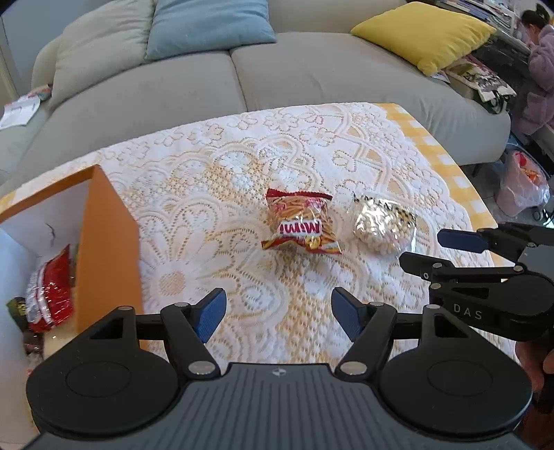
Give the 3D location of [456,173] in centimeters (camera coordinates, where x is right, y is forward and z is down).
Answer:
(31.9, 37.4, -10.4)

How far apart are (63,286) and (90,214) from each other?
0.362 ft

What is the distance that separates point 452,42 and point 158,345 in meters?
1.05

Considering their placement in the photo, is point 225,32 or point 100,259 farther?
point 225,32

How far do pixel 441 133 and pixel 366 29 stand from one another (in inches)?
20.21

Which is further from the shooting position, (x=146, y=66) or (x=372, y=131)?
(x=146, y=66)

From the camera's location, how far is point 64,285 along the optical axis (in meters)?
0.21

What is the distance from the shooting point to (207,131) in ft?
1.38

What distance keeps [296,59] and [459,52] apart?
566mm

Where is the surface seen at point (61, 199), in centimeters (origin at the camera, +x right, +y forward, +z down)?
(-25.6, 22.3, -3.8)

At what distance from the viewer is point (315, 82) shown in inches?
20.98

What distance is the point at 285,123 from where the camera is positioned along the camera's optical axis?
0.43m

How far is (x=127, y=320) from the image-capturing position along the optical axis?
0.08 m

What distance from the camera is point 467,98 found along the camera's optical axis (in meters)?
0.62

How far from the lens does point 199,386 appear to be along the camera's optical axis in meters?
0.05

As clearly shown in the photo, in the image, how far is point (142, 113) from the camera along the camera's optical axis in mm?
483

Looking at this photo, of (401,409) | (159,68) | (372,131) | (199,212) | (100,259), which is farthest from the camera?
(159,68)
